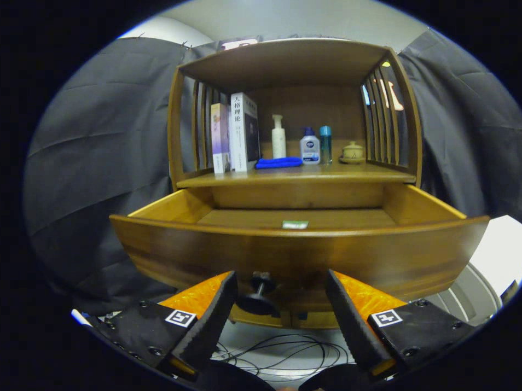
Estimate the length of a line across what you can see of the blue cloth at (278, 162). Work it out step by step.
Real size ≈ 13.5 cm
Endpoints: (256, 164), (302, 161)
Size in pixels = √((302 - 256)² + (164 - 161)²) = 46 px
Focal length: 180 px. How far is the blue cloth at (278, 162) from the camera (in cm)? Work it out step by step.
Distance = focal length × real size / size in pixels = 180 × 13.5 / 46 = 52.8 cm
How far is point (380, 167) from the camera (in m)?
0.459
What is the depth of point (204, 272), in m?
0.162
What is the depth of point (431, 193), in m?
0.820
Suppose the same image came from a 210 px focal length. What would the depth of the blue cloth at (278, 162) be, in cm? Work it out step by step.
Distance = focal length × real size / size in pixels = 210 × 13.5 / 46 = 61.6 cm
